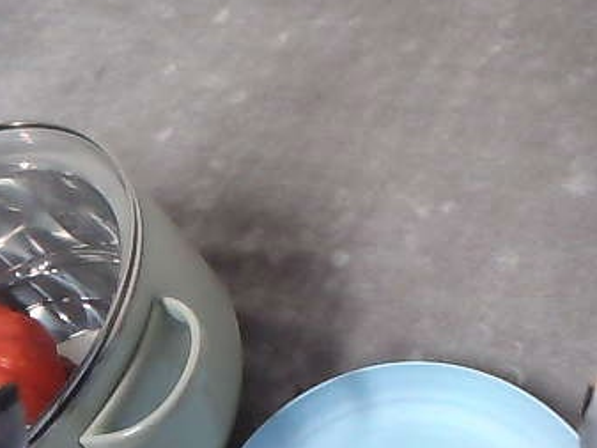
Tell me if pixel (146, 154) is nearer to the camera than 300 mm. Format: JSON
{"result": false}

How far back from the lens is pixel (22, 23)? Give it in millimeters. Format: JSON
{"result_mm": 829}

Let me know the depth of pixel (503, 330). Give it in millimeters. Format: JSON
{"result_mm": 420}

Pixel (413, 432) and pixel (317, 162): which of them is farther from the lens? Format: JSON
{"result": "pixel (317, 162)"}

Need depth of pixel (441, 206) from the camera. Give it in millimeters. Format: JSON
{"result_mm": 486}

Next, the distance between pixel (441, 206) and pixel (317, 162). Give it in millimeters. Format: JSON
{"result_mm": 102}

Looking at this photo, what's the depth of pixel (266, 275)? Give it in millimeters. Format: JSON
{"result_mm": 501}

